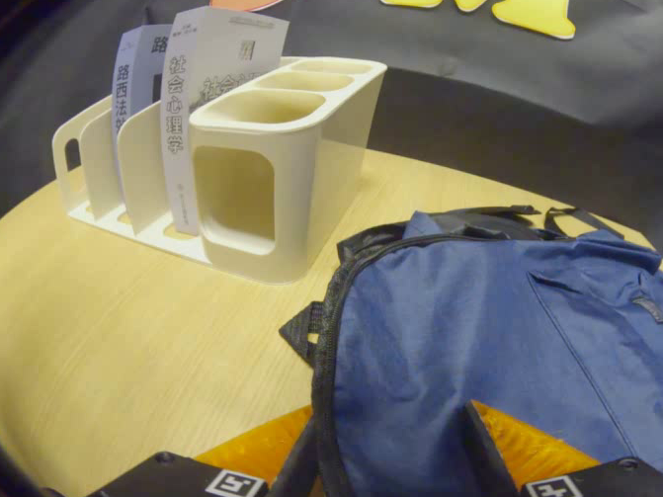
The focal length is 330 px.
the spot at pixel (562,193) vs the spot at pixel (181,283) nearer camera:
The spot at pixel (181,283)
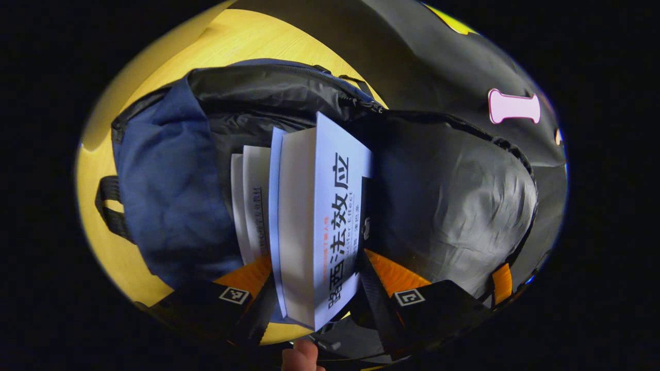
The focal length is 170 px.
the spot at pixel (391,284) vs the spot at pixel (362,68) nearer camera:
The spot at pixel (391,284)
